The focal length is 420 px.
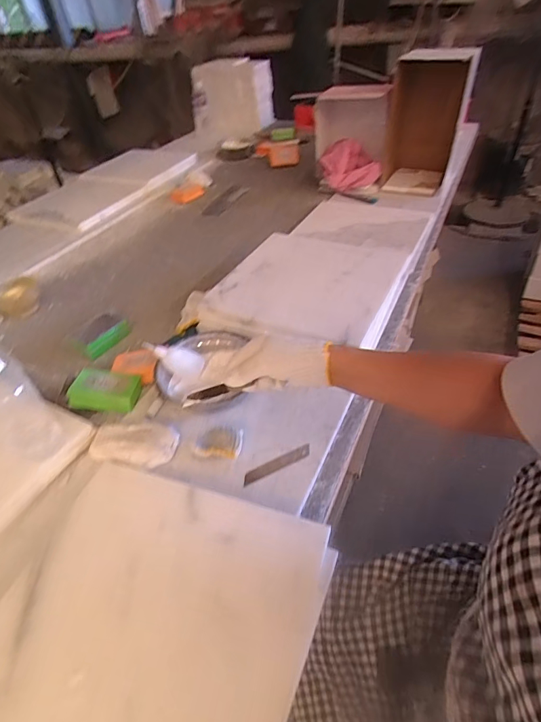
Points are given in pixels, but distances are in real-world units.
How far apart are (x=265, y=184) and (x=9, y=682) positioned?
4.250ft

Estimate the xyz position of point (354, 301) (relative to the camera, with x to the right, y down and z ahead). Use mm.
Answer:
(148, -105, 734)

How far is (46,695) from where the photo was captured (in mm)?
360

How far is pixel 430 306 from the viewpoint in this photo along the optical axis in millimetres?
2002

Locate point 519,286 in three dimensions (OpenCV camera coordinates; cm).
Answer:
(124.2, -37.4, 207.0)

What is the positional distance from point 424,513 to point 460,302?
1158 millimetres

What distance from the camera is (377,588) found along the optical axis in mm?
480

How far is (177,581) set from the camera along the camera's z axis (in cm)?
43.1

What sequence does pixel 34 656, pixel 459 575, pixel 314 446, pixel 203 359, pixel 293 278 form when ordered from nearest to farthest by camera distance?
1. pixel 34 656
2. pixel 459 575
3. pixel 314 446
4. pixel 203 359
5. pixel 293 278

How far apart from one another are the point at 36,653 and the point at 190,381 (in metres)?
0.37

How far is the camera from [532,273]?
1773 millimetres

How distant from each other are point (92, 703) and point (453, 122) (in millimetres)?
1465

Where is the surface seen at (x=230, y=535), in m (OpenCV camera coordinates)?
(-0.044, 0.193, 0.460)

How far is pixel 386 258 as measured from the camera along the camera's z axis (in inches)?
33.97

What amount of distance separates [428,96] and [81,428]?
1163mm

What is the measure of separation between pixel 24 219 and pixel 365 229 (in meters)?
0.96

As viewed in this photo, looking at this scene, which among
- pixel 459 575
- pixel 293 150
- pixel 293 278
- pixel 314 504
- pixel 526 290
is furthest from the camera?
pixel 526 290

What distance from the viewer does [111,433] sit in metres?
0.58

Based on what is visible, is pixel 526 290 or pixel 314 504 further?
pixel 526 290

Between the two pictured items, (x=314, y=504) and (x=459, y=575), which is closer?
(x=459, y=575)

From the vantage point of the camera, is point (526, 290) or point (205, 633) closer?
point (205, 633)

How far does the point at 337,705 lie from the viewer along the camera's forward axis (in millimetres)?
487

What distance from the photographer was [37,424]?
55.6cm
